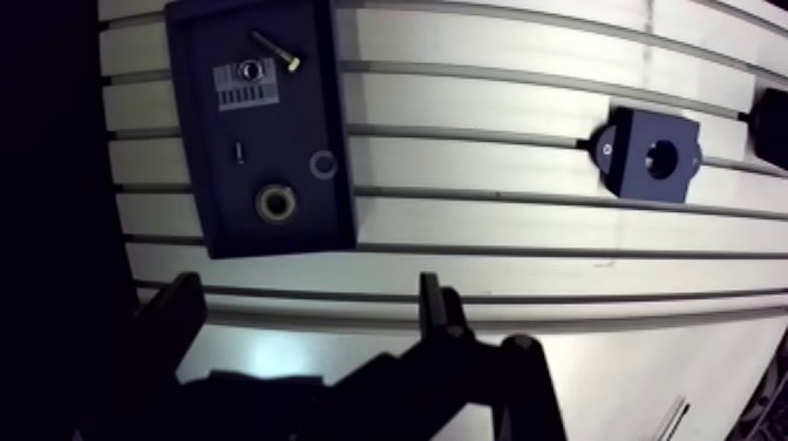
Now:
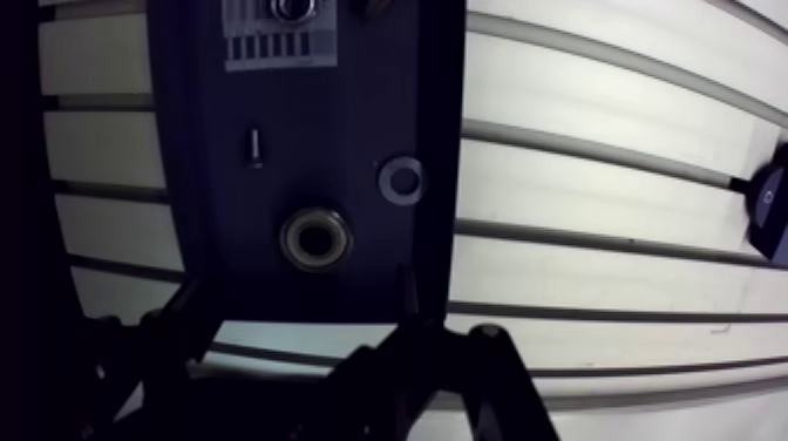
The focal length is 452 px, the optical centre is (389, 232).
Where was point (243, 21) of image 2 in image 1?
[226, 82]
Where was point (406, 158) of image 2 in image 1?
[323, 151]
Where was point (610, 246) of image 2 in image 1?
[477, 198]
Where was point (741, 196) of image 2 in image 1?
[585, 152]
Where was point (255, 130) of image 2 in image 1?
[238, 143]
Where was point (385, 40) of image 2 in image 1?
[303, 85]
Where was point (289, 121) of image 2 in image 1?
[256, 136]
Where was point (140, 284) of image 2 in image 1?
[173, 249]
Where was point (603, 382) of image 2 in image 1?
[506, 309]
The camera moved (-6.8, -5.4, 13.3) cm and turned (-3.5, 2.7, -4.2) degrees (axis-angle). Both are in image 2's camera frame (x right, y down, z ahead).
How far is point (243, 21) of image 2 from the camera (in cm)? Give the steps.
In image 1: (226, 82)
Lens distortion: too large to triangulate
Depth: about 17.1 cm
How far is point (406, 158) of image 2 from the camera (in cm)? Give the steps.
In image 1: (323, 151)
Lens distortion: small
Corrected for the turn = (323, 151) rotated by (3.5, -2.7, 4.2) degrees = (307, 116)
Parallax in x = 307 - 406 = -99 px
Pixels from centre = 307 - 389 = -82 px
Depth = (focal length * move right - pixels from centre * move ahead) / parallax = (452 * (-6.8) - (-82) * 13.3) / (-99) = (-3073.6 - (-1090.6)) / (-99) = -1983 / (-99) = 20.0 cm
